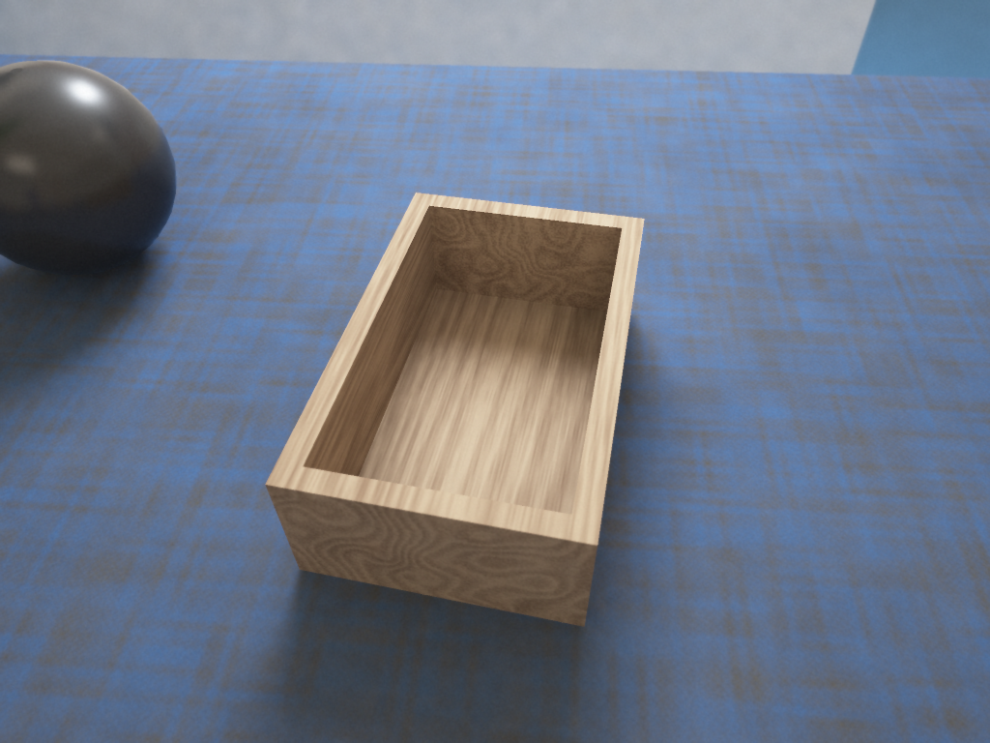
**Question:** Find the real distance, not the image one, between the tray @ [470, 410] and the ball @ [78, 169].
**Answer:** 13.3 cm.

**Question:** What distance is the ball @ [78, 169] from the camera at?
**Answer:** 21.9 cm.

**Question:** Calculate the distance from the spot at [522, 404] to the spot at [453, 574].
**Answer:** 6.1 cm.

**Question:** When you look at this photo, can you tell me which of the two, the spot at [428, 253] or the spot at [529, 554], is positioned farther away from the camera that took it?
**Answer:** The spot at [428, 253].

**Question:** How far does the camera sit from the tray @ [470, 410]?
**Answer:** 21.3 cm.

